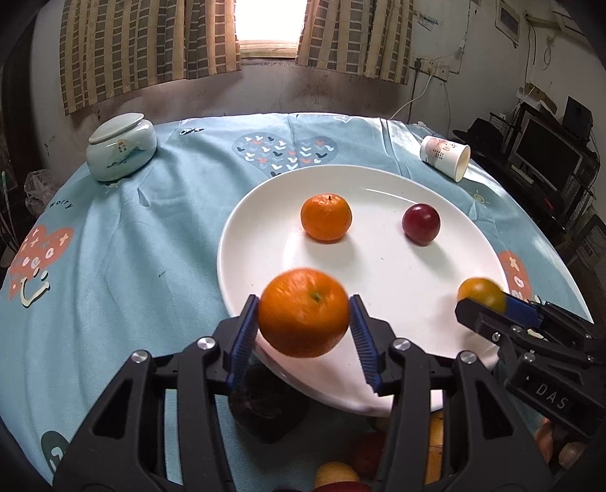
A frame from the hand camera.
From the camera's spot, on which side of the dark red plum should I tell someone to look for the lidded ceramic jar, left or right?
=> left
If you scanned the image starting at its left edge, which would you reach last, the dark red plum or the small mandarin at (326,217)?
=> the dark red plum
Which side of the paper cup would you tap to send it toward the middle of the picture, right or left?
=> right
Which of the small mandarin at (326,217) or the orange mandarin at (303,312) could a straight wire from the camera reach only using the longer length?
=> the small mandarin
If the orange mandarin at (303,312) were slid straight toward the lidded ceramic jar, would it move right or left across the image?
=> left
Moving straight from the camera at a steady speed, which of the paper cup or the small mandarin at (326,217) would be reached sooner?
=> the small mandarin
